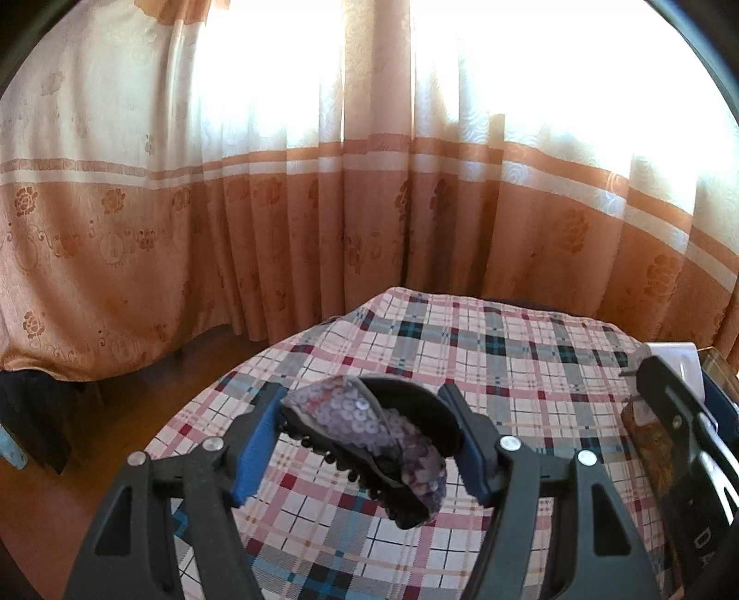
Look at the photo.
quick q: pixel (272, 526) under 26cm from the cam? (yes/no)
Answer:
Yes
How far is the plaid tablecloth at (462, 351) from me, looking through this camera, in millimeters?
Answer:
The plaid tablecloth at (462, 351) sits about 237mm away.
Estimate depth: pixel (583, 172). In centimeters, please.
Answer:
Pixel (583, 172) sits about 29.9cm away.
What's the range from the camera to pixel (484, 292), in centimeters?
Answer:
The depth is 46.2cm.
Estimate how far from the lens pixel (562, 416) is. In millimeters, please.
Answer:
Pixel (562, 416) sits about 173mm away.
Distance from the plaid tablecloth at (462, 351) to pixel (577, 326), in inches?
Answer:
roughly 6.4in
